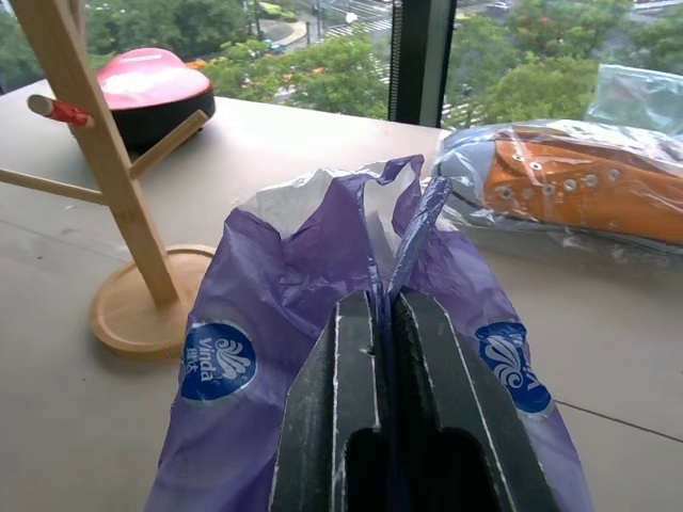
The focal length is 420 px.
Is it more than 21 centimeters from the camera to the surface at (141, 236)?
(A) Yes
(B) No
(A)
How far is the surface at (245, 418) located from the surface at (417, 246)?
(A) 4.6 centimeters
(B) 6.4 centimeters
(C) 9.0 centimeters
(D) 3.3 centimeters
(B)
Estimate how far from the lens the surface at (322, 200) is.
(A) 14.8 centimeters
(B) 27.6 centimeters
(A)
Looking at this photo, what's the depth of the surface at (123, 233)?
(A) 16.2 centimeters
(B) 45.3 centimeters
(C) 75.7 centimeters
(D) 27.1 centimeters
(D)
What's the distance to the surface at (365, 221) from the camera position?
(A) 5.3 centimeters
(B) 11.5 centimeters
(C) 24.8 centimeters
(B)
Estimate the real-world distance between the surface at (252, 402) and the surface at (123, 233).
(A) 39.7 centimeters
(B) 20.1 centimeters
(B)
How far does the camera sit from the surface at (245, 418)?
(A) 24.5 centimeters
(B) 16.6 centimeters
(C) 7.6 centimeters
(D) 11.2 centimeters
(D)
Between the surface at (141, 236) and the surface at (365, 221), how far is it?
(A) 79.3 centimeters
(B) 40.8 centimeters
(C) 21.0 centimeters
(C)
